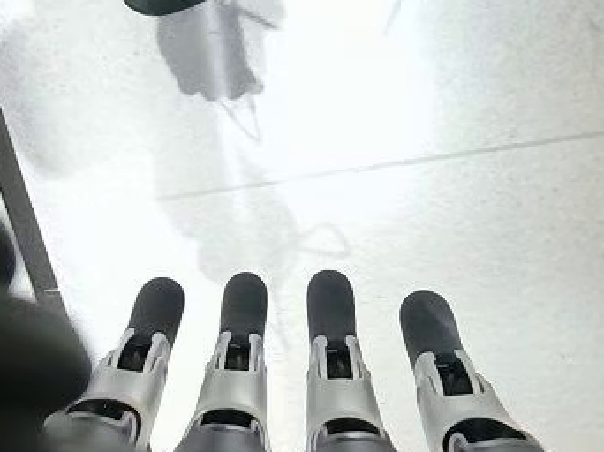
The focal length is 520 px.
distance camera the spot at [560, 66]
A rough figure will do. 0.57 m
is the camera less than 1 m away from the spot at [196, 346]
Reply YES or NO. YES
